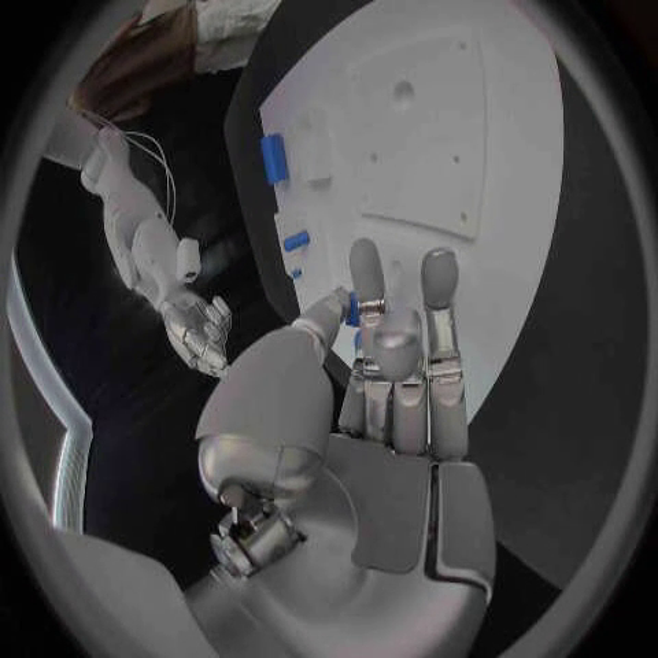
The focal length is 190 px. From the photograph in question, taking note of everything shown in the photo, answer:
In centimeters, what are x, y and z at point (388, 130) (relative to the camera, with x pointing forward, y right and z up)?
(11.7, 4.5, 12.9)

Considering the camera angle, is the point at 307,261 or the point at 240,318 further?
the point at 240,318

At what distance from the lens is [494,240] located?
9.7 centimetres

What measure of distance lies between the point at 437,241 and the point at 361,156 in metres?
0.10

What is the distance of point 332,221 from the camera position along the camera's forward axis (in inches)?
8.86

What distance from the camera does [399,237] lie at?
160 millimetres

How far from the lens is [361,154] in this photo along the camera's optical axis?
0.15 meters

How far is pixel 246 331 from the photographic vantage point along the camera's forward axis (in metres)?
1.27

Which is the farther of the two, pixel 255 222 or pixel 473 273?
pixel 255 222

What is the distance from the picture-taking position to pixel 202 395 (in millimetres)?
921

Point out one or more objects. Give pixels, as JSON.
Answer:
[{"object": "small blue peg", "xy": [354, 314]}]

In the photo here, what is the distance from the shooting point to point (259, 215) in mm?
466

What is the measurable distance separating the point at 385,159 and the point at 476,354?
0.16m

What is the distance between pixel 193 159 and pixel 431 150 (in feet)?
2.82

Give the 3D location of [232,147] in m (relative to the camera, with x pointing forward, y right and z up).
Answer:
(0.426, -0.315, 0.451)

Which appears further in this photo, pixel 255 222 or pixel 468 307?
pixel 255 222

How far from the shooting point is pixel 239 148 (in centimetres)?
39.0

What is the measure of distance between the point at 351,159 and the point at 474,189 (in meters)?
0.12
